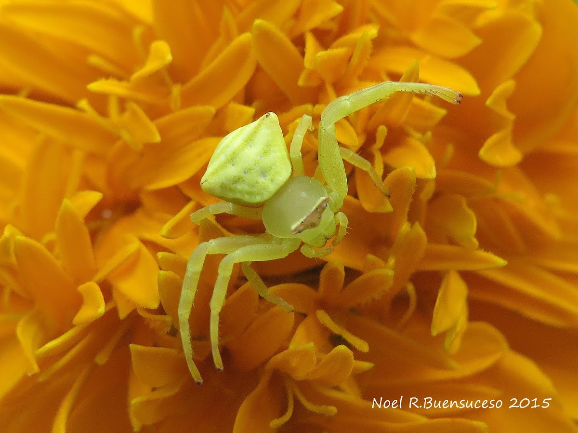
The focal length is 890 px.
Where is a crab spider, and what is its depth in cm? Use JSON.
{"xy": [277, 199], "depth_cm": 4.5}
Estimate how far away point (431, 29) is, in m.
0.045
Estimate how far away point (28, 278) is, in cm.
4.2
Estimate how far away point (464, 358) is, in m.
0.045
